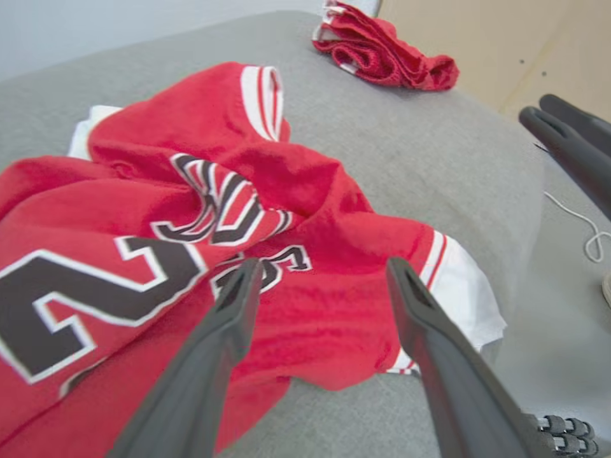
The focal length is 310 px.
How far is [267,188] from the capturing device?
17.9 cm

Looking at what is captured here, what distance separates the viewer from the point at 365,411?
161 millimetres

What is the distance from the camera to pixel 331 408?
6.26 inches

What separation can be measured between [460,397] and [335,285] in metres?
0.111

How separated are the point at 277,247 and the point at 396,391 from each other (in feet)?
0.333

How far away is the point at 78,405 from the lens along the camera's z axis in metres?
0.127

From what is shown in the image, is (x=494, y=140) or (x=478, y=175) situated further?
(x=494, y=140)

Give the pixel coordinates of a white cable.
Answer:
(594, 243)

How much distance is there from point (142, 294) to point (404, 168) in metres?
0.236

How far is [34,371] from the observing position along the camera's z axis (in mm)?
119

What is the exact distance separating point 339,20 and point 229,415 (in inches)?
15.80

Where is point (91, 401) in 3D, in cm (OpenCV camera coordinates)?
(-8.7, 7.0, 12.9)

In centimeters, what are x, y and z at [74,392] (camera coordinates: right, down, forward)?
(-9.5, 6.7, 12.9)

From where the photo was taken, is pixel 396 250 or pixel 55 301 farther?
pixel 396 250

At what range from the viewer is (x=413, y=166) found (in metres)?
0.292

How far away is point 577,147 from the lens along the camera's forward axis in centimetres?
14.7

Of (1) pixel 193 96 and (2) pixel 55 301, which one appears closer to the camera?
(2) pixel 55 301

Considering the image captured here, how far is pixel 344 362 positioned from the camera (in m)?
0.158
